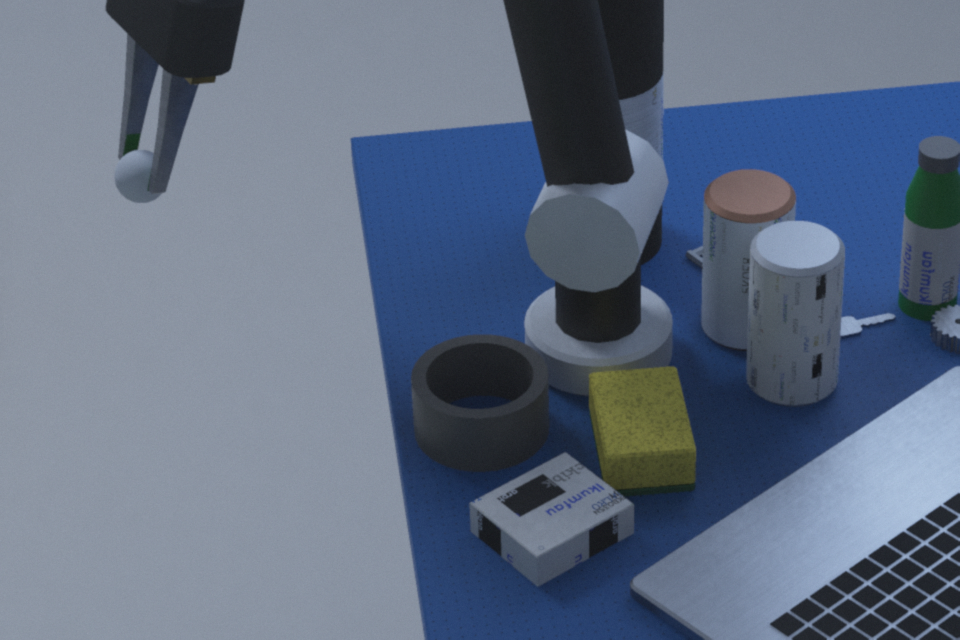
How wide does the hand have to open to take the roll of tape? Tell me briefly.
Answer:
About 0.10 meters, judging by the image.
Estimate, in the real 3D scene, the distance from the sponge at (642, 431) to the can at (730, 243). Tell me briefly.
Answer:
0.16 meters or so.
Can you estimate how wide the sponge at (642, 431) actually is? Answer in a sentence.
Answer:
I'd put it at 0.07 meters.
